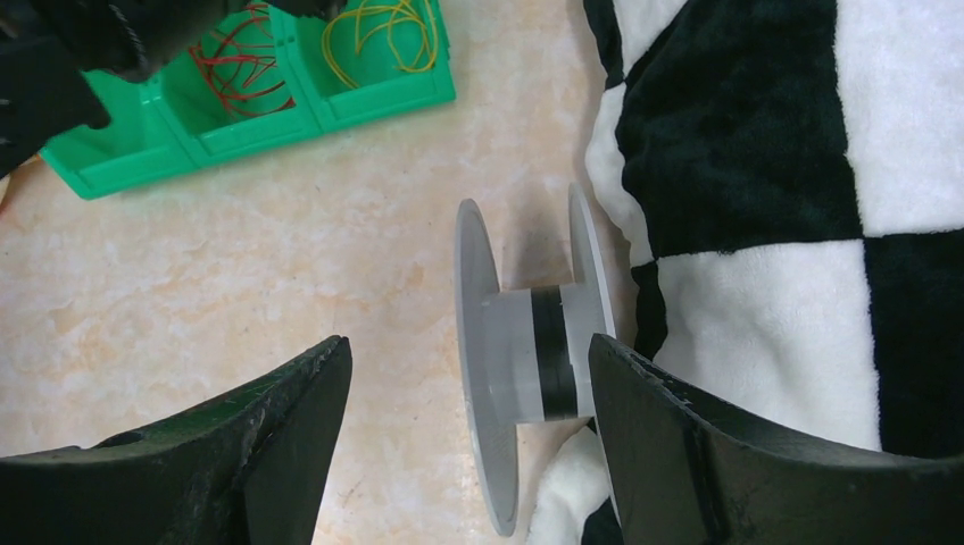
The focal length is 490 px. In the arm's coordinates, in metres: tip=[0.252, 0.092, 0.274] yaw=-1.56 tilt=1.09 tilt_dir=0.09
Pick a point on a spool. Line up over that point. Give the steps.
Spool: at (526, 328)
Spot straight below the gripper: (507, 359)
Error right in the image ≈ 0.010 m
Error up in the image ≈ 0.017 m
Image right, in the arm's axes = (cos(yaw), sin(yaw)) = (cos(-1.56), sin(-1.56)) = (0.011, -1.000)
Image up, in the arm's axes = (-sin(yaw), cos(yaw)) = (1.000, 0.011)
Move = error right * image right + error up * image up = 0.010 * (0.011, -1.000) + 0.017 * (1.000, 0.011) = (0.017, -0.010) m
Goal = tip + move = (0.252, 0.092) + (0.017, -0.010) = (0.269, 0.082) m
Length of the move = sqrt(0.017^2 + (-0.010)^2) = 0.01972 m
Lined up already (within 0.02 m)? 0.01972 < 0.02, so yes
